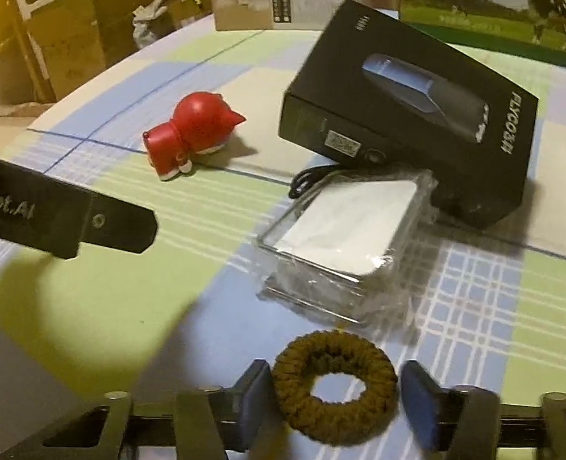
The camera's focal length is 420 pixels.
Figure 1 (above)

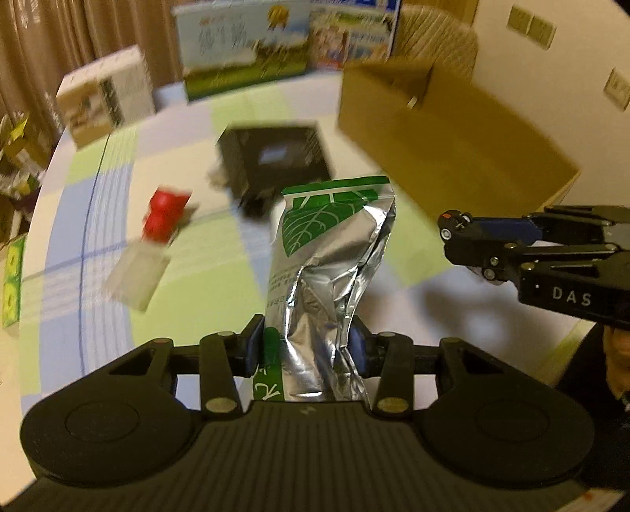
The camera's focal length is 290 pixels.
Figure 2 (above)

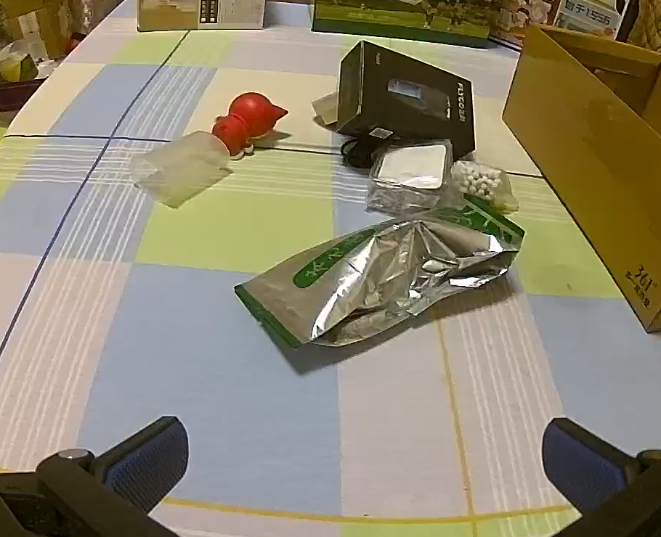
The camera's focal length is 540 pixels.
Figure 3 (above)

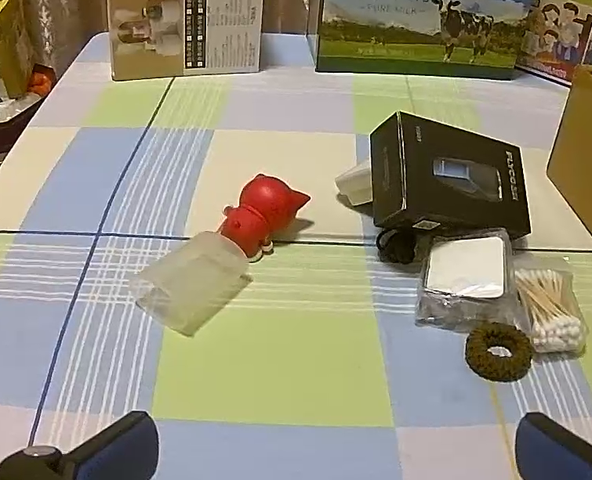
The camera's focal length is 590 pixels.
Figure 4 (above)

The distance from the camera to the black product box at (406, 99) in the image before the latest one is 18.1in.
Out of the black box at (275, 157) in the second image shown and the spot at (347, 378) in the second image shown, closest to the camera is the spot at (347, 378) in the second image shown.
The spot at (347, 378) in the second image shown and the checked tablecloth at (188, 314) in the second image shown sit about 8.3in from each other.
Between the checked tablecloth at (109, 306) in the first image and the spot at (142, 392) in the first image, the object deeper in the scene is the checked tablecloth at (109, 306) in the first image.
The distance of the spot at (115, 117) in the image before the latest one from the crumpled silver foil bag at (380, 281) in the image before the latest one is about 13.8in.
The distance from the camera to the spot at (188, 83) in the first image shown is 16.3in.
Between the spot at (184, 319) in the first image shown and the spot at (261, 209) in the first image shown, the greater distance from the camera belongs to the spot at (261, 209) in the first image shown.
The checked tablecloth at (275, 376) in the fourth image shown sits 14.3in from the camera.
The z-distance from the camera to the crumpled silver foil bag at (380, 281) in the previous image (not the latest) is 13.6in.
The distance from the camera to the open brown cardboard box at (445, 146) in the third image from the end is 11.2in.
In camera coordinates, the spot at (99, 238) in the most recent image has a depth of 18.1in.
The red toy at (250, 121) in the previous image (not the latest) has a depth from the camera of 18.9in.
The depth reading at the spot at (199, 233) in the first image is 9.5in.
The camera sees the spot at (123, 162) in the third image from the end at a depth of 15.9in.
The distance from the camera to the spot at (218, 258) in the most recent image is 17.6in.
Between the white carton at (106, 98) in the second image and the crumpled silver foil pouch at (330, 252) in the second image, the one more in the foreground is the crumpled silver foil pouch.
